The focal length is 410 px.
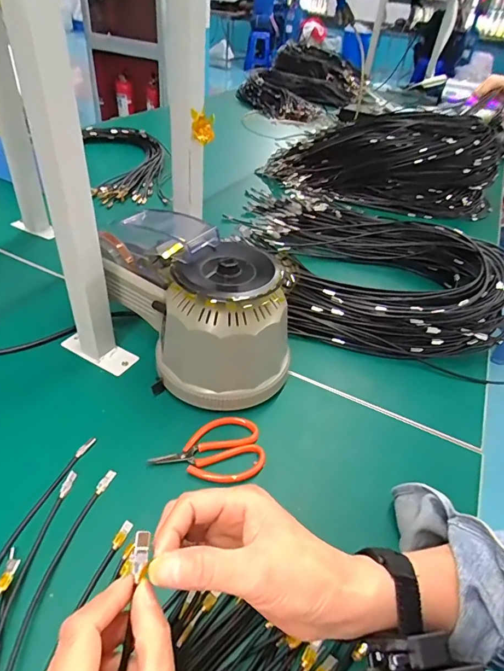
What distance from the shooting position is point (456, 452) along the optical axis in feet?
1.487

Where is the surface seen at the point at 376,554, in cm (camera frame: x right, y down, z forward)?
(7.8, 13.8, 25.9)

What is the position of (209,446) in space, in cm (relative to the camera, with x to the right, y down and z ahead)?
(-4.4, 11.6, 42.7)

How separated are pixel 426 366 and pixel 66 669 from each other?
0.497 m

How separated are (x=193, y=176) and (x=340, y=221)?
1.277 ft

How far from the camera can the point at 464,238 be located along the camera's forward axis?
0.678m

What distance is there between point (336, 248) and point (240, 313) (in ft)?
1.507

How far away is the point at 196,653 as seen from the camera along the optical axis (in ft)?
0.942

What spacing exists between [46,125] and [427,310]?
0.483 m

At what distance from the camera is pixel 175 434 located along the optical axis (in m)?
0.437

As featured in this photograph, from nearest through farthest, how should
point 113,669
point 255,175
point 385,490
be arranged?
point 113,669
point 385,490
point 255,175

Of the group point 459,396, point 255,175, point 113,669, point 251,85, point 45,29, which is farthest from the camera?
point 251,85

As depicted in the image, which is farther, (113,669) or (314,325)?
(314,325)

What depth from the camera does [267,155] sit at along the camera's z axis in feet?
4.674

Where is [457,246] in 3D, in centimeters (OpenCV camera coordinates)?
(34.6, -15.0, 68.8)

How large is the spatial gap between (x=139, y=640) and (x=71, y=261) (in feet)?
1.129

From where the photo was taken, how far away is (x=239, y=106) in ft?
5.870

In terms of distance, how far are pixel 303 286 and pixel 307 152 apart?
615 millimetres

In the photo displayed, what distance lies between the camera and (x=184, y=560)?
0.699 feet

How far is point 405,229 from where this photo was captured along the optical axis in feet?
2.468

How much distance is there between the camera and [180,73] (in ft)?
1.500

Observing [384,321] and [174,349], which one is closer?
[174,349]

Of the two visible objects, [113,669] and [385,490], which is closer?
[113,669]
